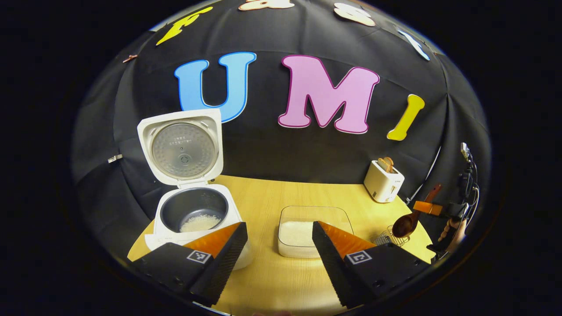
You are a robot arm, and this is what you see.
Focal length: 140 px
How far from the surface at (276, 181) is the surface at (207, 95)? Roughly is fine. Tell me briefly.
About 555 millimetres, straight-line.

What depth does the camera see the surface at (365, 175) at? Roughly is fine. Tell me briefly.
658 millimetres or so.

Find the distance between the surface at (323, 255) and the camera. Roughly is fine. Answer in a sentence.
I'd say 93 millimetres.

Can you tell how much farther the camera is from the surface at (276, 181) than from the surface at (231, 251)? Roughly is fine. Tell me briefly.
629 millimetres.

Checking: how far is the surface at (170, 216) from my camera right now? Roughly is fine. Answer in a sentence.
The surface at (170, 216) sits about 277 millimetres away.

